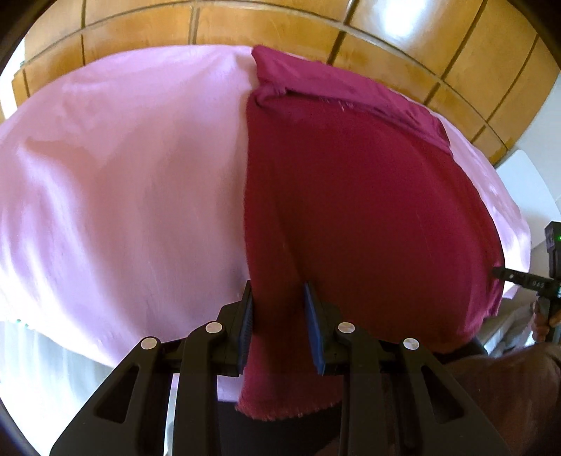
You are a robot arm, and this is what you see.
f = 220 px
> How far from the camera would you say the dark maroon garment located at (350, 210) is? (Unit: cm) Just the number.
16.6
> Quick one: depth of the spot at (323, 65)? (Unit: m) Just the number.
0.279
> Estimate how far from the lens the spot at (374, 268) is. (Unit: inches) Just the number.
5.8
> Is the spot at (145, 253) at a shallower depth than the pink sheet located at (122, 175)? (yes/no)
Yes
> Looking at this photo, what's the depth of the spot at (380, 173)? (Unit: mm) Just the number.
198
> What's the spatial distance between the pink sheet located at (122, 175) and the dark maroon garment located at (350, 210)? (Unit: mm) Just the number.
197
